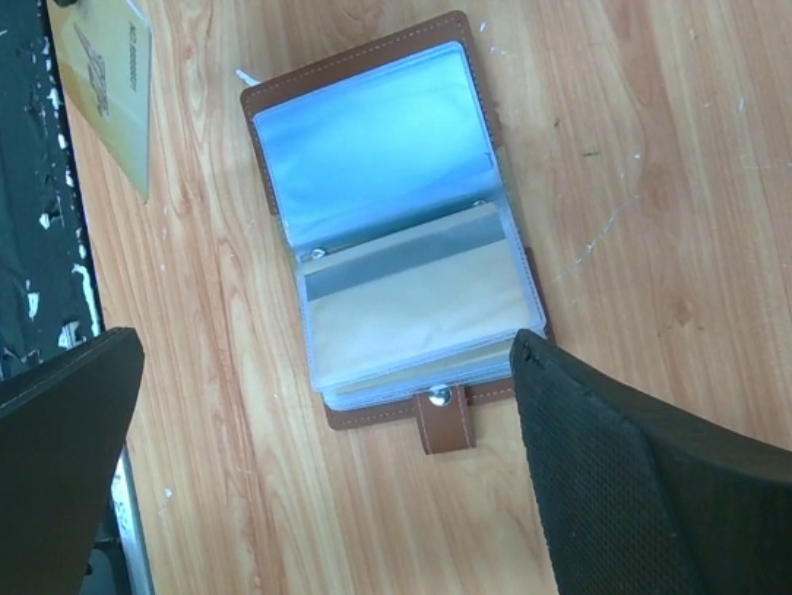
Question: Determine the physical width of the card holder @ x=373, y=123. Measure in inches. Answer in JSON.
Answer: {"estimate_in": 3.7}

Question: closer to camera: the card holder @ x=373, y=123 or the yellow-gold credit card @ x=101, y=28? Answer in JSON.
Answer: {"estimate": "yellow-gold credit card"}

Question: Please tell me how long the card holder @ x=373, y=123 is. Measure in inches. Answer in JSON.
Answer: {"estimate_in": 6.7}

